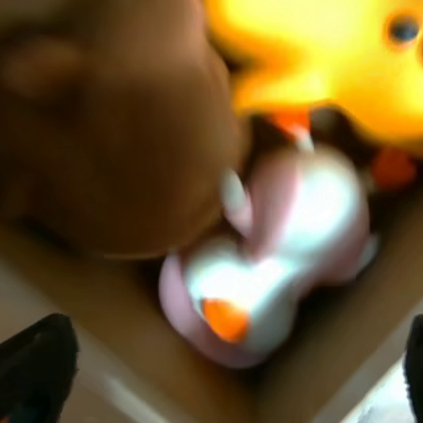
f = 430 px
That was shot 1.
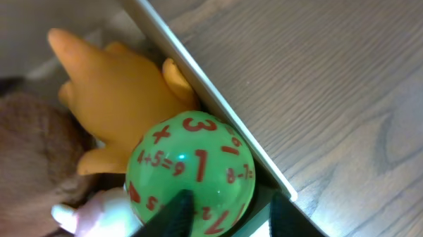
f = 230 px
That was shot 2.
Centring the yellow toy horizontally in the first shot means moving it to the left.
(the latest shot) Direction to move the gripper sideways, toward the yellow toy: left.
